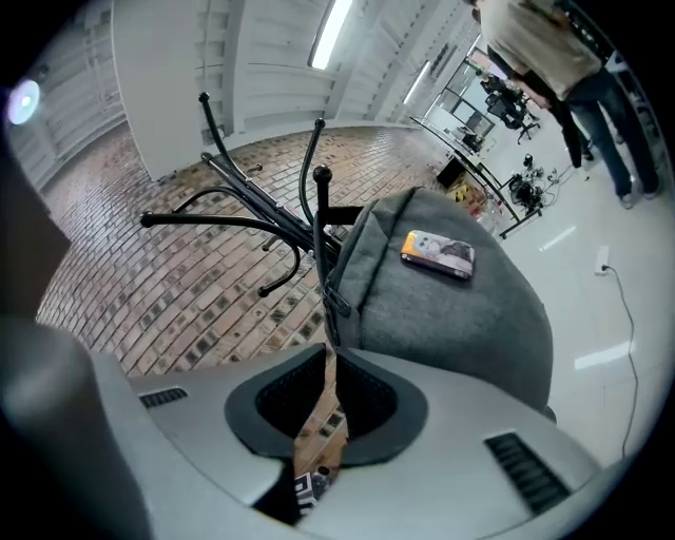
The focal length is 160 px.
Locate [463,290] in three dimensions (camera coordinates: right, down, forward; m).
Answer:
(0.103, 0.017, 0.107)

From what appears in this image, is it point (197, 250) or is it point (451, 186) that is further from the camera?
point (451, 186)

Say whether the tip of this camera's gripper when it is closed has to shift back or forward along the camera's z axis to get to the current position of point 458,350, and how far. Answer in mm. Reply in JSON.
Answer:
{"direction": "back", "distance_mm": 22}

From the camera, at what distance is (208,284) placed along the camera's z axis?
19.99 inches

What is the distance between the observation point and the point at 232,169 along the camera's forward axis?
24.4 centimetres

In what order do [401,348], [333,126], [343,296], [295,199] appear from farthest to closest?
[333,126] > [295,199] > [343,296] > [401,348]

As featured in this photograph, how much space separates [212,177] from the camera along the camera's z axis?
684 millimetres

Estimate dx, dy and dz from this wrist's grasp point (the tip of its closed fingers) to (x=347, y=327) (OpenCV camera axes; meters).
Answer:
(0.016, -0.011, 0.005)

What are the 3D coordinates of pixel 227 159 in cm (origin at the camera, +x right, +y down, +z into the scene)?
(-21.0, -21.4, 23.7)

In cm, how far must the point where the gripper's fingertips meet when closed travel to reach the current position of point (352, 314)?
2.9

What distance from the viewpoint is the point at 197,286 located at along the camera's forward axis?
0.490 metres

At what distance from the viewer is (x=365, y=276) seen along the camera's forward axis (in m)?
0.121

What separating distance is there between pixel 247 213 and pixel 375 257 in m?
0.750

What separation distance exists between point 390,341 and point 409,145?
2988 mm

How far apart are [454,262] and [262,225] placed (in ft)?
0.797

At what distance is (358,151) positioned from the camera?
1277mm

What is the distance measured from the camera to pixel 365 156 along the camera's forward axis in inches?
50.24

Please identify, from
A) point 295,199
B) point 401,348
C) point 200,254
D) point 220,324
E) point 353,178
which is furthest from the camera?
point 353,178

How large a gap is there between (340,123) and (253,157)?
4.368 ft

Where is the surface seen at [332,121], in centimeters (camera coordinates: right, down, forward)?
(-3.1, -173.3, 146.5)

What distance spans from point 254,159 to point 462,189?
218.4 centimetres

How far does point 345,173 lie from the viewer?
3.431ft

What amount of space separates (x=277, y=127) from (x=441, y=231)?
5.448 feet

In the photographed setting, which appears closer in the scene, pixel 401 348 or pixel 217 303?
pixel 401 348

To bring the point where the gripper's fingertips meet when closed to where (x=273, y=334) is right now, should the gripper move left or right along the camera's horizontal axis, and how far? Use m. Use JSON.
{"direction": "left", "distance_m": 0.213}

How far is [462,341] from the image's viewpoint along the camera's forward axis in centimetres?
8.6

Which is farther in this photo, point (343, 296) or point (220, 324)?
point (220, 324)
